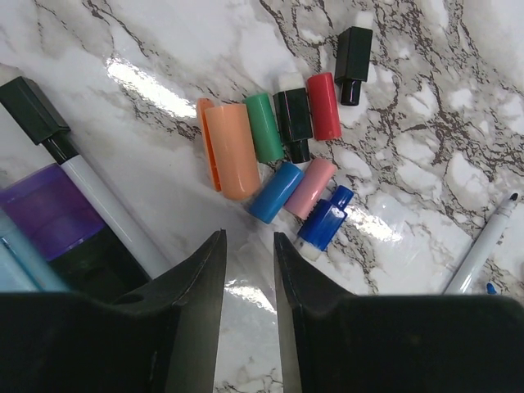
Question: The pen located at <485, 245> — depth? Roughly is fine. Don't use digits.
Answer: Nineteen centimetres.

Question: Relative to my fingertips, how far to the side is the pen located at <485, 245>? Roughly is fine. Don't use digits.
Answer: Right by fourteen centimetres.

